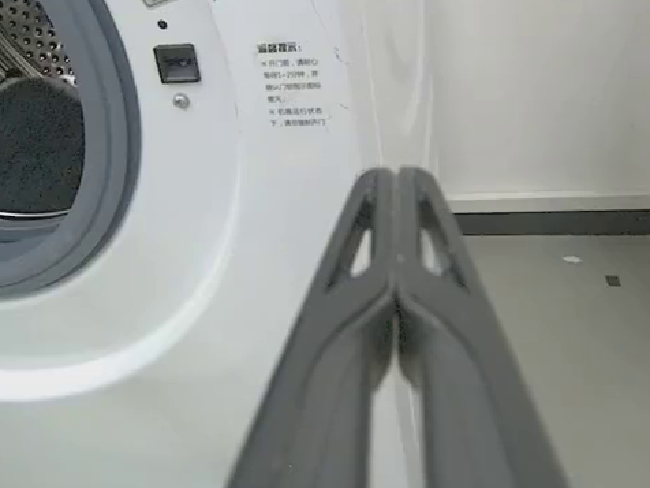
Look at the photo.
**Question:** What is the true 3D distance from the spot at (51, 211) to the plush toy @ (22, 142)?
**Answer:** 68 millimeters.

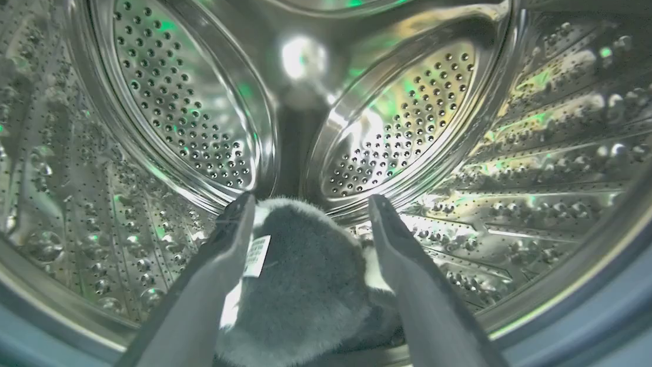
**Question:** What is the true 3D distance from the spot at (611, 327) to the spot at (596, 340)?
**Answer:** 9 millimeters.

